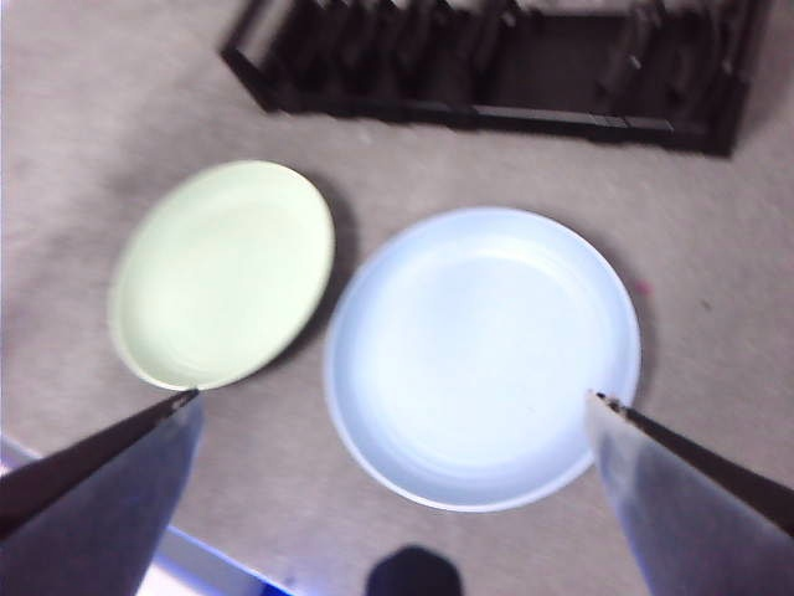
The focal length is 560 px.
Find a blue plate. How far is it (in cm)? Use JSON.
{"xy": [484, 354], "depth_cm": 37.8}
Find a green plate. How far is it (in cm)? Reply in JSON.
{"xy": [223, 273], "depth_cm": 47.7}
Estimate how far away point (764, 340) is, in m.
0.326
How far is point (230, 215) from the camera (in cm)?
49.8
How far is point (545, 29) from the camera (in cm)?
45.4
